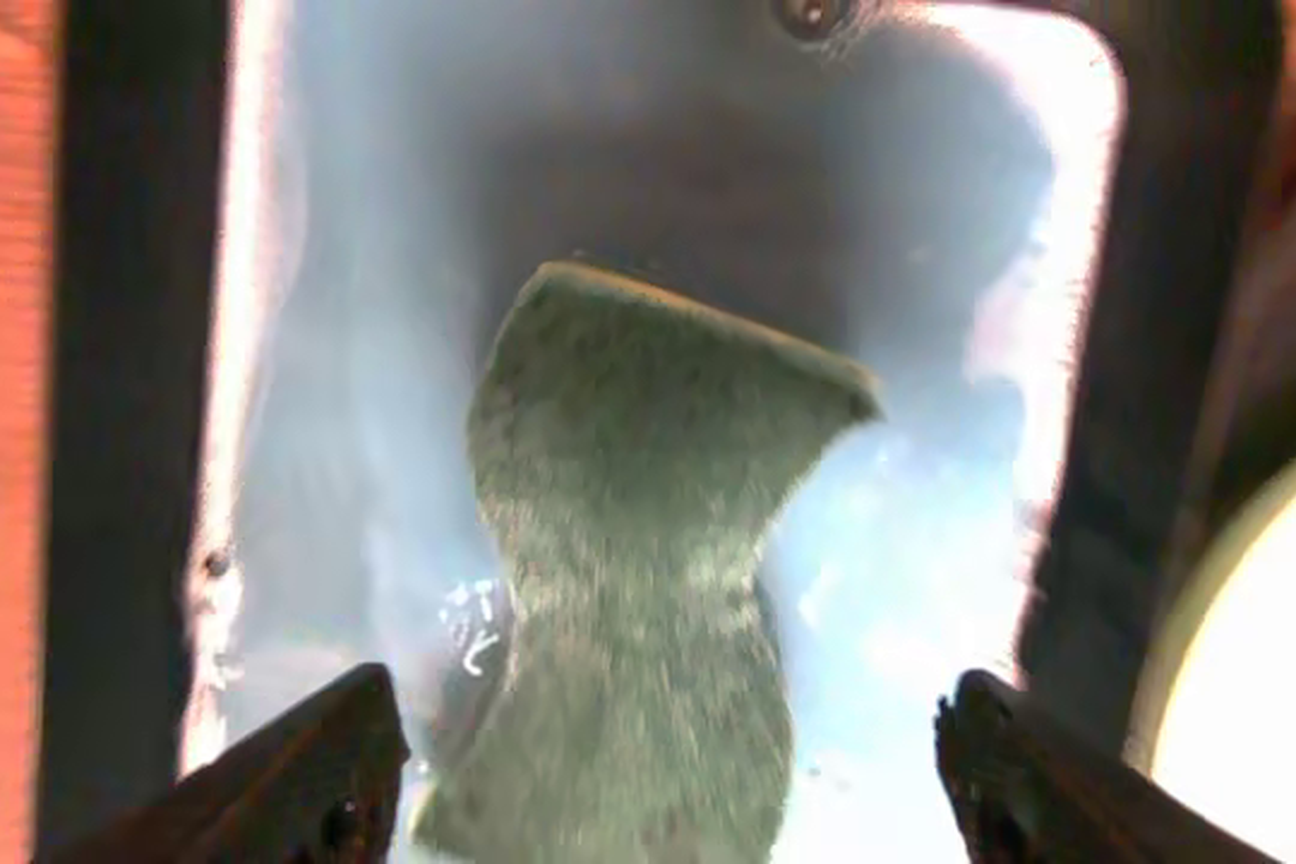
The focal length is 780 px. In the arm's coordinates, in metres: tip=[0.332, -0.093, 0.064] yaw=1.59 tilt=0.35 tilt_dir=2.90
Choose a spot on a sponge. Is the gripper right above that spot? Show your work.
Sponge: pixel (658, 416)
Where the gripper would land: (643, 590)
Error right in the image ≈ 0.003 m
Error up in the image ≈ 0.031 m
Image right, in the arm's axes = (cos(yaw), sin(yaw)) = (cos(1.59), sin(1.59)) = (-0.019, 1.000)
Image up, in the arm's axes = (-sin(yaw), cos(yaw)) = (-1.000, -0.019)
Move = error right · image right + error up · image up = 0.003 · (-0.019, 1.000) + 0.031 · (-1.000, -0.019) = (-0.031, 0.002) m
New position = tip + move = (0.332, -0.093) + (-0.031, 0.002) = (0.301, -0.091) m
Length of the move = √((-0.031)² + 0.002²) = 0.031 m
Lined up (within 0.02 m)? 0.031 ≥ 0.02, so no
